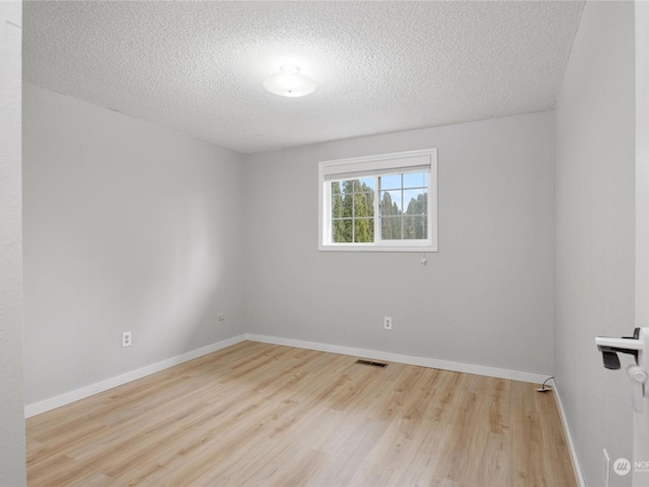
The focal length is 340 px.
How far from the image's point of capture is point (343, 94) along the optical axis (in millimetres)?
2657

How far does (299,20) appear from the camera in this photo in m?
1.78

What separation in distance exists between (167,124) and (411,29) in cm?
249

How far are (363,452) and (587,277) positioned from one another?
4.96ft

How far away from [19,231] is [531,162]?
11.1 feet

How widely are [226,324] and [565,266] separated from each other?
3.47 meters

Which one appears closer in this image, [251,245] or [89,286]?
[89,286]

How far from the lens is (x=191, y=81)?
2463 millimetres

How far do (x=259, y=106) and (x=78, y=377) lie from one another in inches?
103

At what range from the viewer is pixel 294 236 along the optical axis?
13.6ft

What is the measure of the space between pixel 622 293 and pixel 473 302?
2.20m

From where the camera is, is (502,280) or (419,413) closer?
(419,413)

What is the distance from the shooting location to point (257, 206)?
439 centimetres

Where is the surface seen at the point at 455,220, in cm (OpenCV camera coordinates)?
(127, -23, 329)

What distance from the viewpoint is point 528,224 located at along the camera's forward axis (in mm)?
2984

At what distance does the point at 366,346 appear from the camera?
369 centimetres

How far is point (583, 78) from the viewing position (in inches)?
65.1

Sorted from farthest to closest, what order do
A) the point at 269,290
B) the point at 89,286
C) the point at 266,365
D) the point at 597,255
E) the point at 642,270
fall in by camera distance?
the point at 269,290 > the point at 266,365 > the point at 89,286 > the point at 597,255 > the point at 642,270

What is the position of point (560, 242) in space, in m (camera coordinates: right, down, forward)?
(1.71, 0.00, 2.45)

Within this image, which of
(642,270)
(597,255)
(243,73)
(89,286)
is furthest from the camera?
(89,286)

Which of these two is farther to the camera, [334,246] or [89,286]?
[334,246]

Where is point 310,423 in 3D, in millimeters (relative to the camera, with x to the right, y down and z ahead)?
(-94, 1220, 2331)

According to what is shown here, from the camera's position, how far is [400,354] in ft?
11.5
